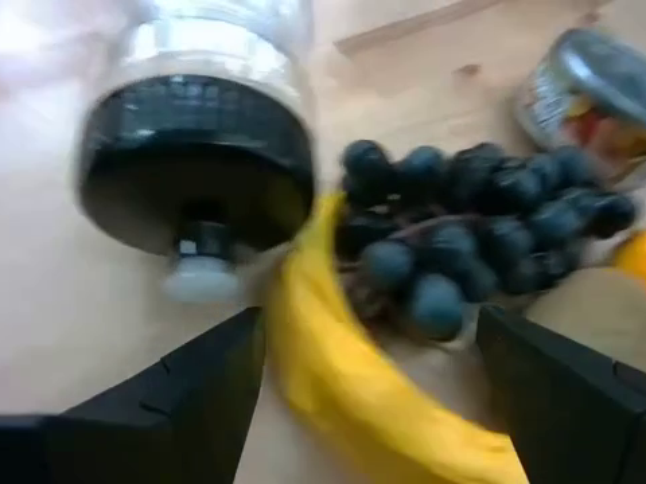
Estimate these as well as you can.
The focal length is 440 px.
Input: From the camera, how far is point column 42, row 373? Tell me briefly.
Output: Looks like 13.1 cm.
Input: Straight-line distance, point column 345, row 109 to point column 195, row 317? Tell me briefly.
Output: About 11.9 cm.
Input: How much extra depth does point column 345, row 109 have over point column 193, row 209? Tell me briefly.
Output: Just about 9.9 cm.
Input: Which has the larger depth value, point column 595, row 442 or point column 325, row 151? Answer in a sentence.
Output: Point column 325, row 151 is the more distant one.
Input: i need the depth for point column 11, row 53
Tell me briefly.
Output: Depth: 17.8 cm.
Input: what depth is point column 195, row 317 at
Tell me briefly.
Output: About 14.8 cm.
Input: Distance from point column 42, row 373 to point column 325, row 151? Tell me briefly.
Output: Best guess: 13.1 cm.
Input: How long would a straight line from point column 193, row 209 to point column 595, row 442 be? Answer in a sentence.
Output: The distance is about 9.4 cm.
